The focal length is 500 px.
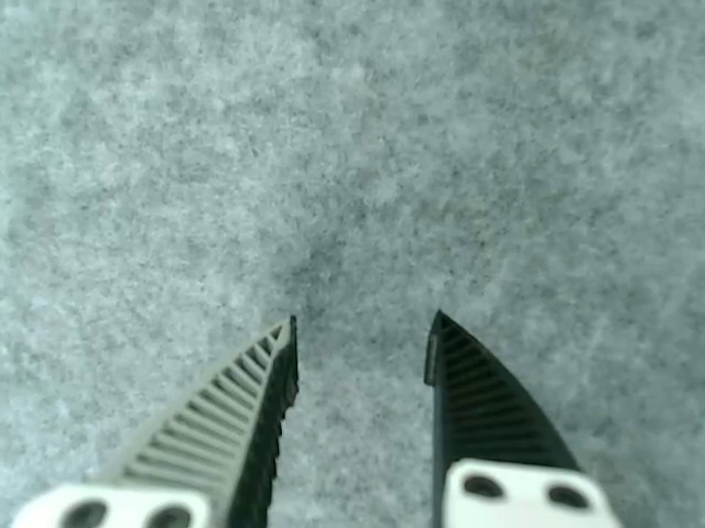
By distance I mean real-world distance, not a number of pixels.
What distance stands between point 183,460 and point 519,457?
0.178 ft

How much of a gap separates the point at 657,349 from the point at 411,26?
103 mm

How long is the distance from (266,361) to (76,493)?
0.136 ft

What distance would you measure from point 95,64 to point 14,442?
4.00 inches

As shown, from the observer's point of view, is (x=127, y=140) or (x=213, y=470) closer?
(x=213, y=470)

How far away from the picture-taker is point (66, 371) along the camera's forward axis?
0.131 m

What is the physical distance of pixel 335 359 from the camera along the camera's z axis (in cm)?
13.0

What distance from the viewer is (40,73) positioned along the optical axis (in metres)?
0.121

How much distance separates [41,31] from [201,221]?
5.9 cm

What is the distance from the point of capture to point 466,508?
68mm

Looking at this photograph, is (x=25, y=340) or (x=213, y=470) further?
(x=25, y=340)

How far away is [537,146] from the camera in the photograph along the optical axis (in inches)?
4.89

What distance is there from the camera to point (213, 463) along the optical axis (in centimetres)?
8.1

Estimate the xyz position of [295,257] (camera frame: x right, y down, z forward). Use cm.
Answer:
(-1.4, -0.2, 12.6)

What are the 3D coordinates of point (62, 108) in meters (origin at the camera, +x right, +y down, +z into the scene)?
(-0.071, -0.038, 0.122)

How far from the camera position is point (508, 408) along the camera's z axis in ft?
0.297

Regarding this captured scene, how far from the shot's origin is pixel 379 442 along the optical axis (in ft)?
0.440

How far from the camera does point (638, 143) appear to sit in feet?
0.408

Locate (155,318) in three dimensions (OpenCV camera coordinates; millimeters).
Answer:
(-50, 14, 128)

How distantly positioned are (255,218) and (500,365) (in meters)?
0.068

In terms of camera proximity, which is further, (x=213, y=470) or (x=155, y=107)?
(x=155, y=107)
